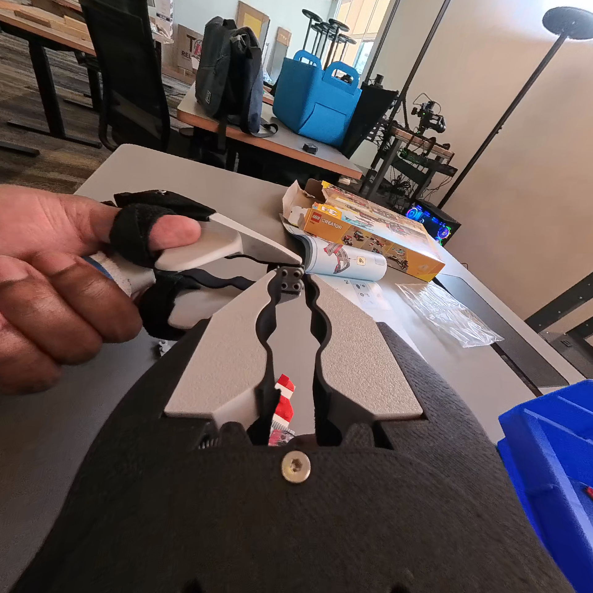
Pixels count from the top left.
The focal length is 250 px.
Camera distance of point column 514, row 237?
1) 2.29 m
2) 3.87 m
Answer: 1)
Tell me how far into the scene point column 565, row 490 sits, measured from the camera.
1) 0.28 m
2) 0.11 m
3) 0.07 m
4) 0.17 m
Answer: 4)
Could you estimate how far point column 422, row 143 is from the camera?
1) 1.11 m
2) 2.40 m
3) 1.63 m
Answer: 2)
Give me the depth of point column 537, row 129.
1) 0.61 m
2) 2.21 m
3) 1.16 m
Answer: 2)
depth from camera for point column 237, row 65
1) 1.21 m
2) 0.78 m
Answer: 2)
point column 114, row 170 further from lens than point column 333, row 38
1) No
2) Yes
Answer: 1)
Distance from point column 422, row 143 to point column 565, row 490?
1) 4.76 m
2) 1.80 m
3) 2.93 m
4) 7.73 m
Answer: 3)
